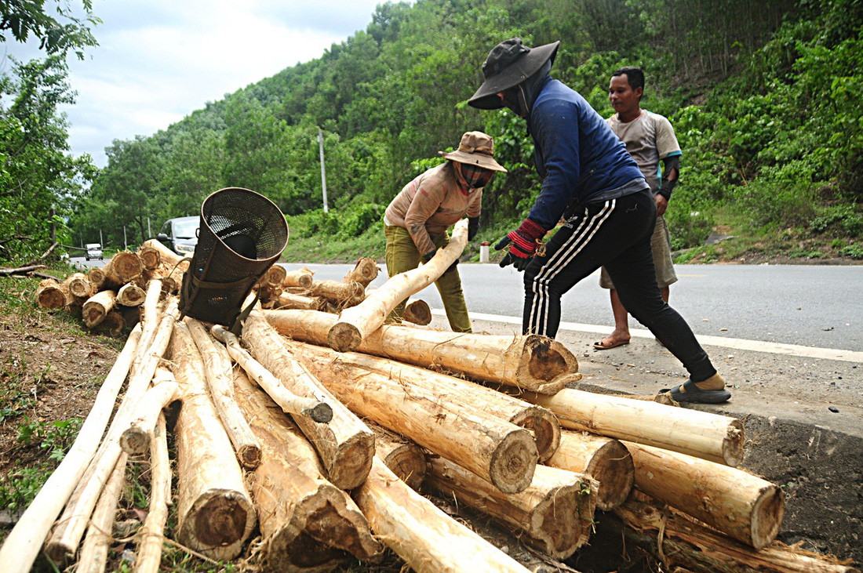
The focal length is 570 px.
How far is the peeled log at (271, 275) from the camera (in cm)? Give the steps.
Edge pixels: (259, 279), (285, 279)
Real size: about 25.8 cm
Apparent size = 285 - 259 = 26 px
Depth = focal length * real size / apparent size = 570 * 25.8 / 26 = 565.6 cm
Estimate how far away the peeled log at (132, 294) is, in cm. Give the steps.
Edge pixels: (117, 294), (146, 294)
Real size: about 29.7 cm
Apparent size = 146 - 117 = 29 px
Depth = focal length * real size / apparent size = 570 * 29.7 / 29 = 583.8 cm
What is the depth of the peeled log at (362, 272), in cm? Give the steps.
Edge pixels: (344, 280), (381, 269)
Real size: about 37.2 cm
Apparent size = sqrt((381 - 344)^2 + (280 - 269)^2) = 39 px
Depth = focal length * real size / apparent size = 570 * 37.2 / 39 = 543.7 cm
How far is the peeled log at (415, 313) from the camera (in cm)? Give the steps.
Edge pixels: (402, 315), (431, 316)
Real size: about 25.3 cm
Apparent size = sqrt((431 - 402)^2 + (316 - 315)^2) = 29 px
Depth = focal length * real size / apparent size = 570 * 25.3 / 29 = 497.3 cm
